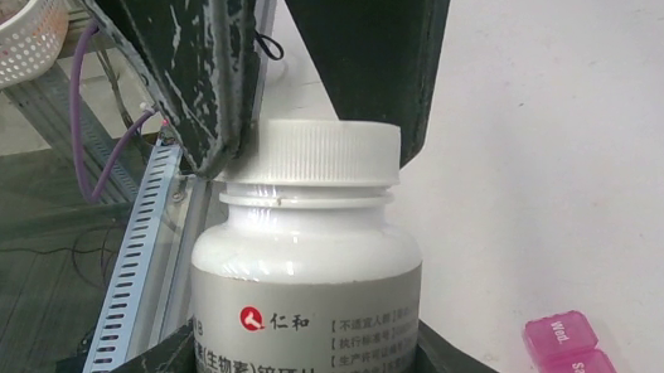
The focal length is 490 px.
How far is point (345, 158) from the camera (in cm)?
8.9
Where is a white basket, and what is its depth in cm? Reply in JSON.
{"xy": [5, 56], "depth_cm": 65.3}
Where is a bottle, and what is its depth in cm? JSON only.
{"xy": [305, 281], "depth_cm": 8.7}
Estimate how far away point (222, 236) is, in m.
0.097
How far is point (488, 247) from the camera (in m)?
0.395
